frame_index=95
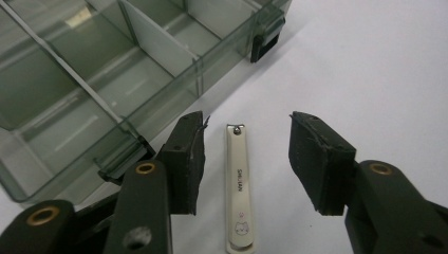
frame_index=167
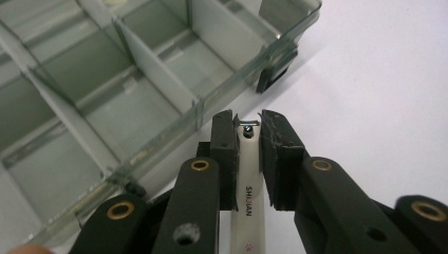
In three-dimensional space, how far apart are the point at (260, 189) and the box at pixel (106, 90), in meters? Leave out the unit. 0.119
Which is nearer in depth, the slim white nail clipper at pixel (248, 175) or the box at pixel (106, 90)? slim white nail clipper
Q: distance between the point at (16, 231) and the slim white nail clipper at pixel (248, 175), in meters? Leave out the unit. 0.128
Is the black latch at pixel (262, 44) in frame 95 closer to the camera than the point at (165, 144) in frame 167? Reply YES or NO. NO
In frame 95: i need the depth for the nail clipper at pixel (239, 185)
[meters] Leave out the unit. 0.124
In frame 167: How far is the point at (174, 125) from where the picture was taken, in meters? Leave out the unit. 0.102
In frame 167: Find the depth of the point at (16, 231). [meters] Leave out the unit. 0.119
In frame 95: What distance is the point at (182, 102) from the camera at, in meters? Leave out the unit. 0.135
